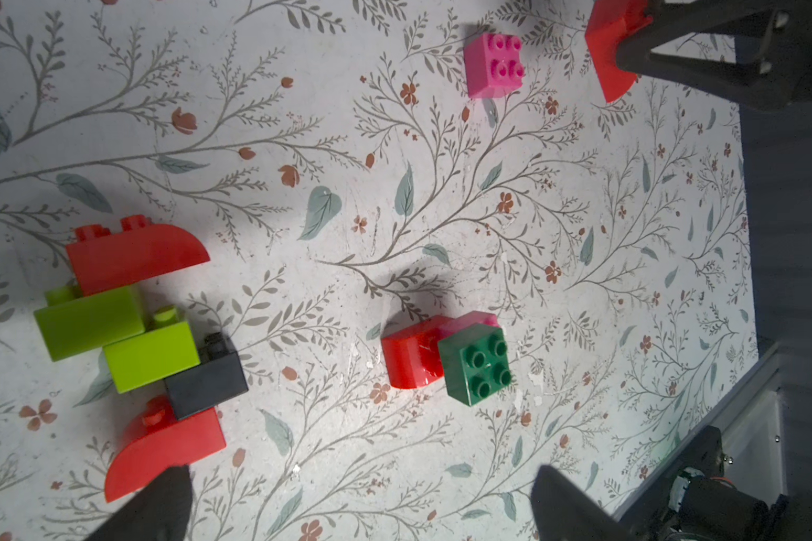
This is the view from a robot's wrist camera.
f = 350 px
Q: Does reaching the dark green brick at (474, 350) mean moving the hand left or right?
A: Right.
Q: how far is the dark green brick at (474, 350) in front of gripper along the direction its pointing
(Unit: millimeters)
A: 87 mm.
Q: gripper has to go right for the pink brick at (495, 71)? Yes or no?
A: Yes.
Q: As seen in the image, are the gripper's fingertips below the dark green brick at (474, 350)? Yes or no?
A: Yes.
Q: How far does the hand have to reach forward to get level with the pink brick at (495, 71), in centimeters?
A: 20.1 cm.
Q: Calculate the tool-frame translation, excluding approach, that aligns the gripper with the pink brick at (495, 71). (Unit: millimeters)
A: Right: 91 mm / up: 100 mm.
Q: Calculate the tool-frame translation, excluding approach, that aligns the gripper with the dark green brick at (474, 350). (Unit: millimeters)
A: Right: 62 mm / down: 25 mm.
